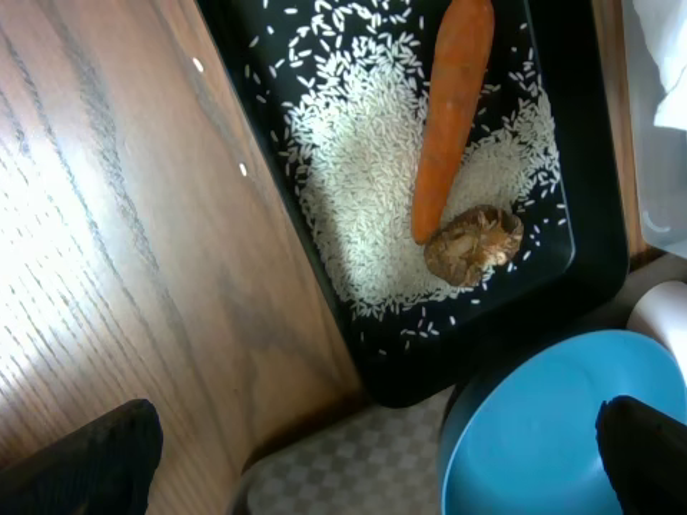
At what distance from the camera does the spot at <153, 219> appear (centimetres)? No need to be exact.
Approximately 25 cm.
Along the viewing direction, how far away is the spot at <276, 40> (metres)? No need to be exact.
Approximately 0.24 m.
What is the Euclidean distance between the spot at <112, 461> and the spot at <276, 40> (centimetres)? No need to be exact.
Approximately 21 cm.
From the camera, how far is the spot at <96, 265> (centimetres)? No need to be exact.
Approximately 25 cm.
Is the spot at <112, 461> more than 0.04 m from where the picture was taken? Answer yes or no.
Yes.
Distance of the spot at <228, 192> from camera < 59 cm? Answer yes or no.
Yes.
